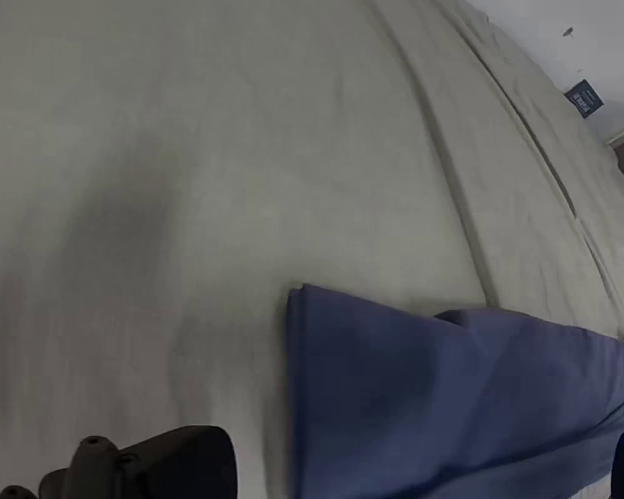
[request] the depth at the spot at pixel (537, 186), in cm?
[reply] approximately 34.5 cm
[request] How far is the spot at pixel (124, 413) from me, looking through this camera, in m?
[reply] approximately 0.102 m
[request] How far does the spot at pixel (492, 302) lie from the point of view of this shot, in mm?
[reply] approximately 218 mm
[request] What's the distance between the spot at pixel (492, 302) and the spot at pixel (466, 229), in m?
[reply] approximately 0.056 m
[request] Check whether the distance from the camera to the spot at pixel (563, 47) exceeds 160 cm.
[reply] nope
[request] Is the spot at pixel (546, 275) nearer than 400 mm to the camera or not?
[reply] yep
